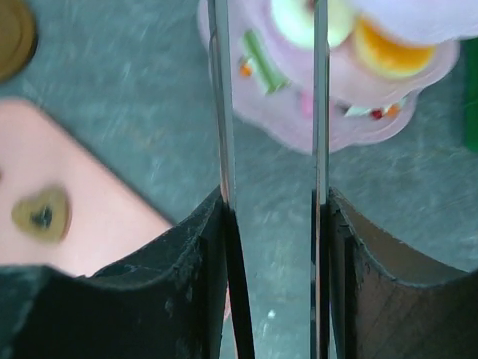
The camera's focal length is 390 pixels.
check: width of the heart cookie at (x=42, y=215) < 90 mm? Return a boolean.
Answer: true
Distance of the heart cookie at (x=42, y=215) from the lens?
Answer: about 366 mm
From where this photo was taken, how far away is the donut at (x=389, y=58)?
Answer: about 307 mm
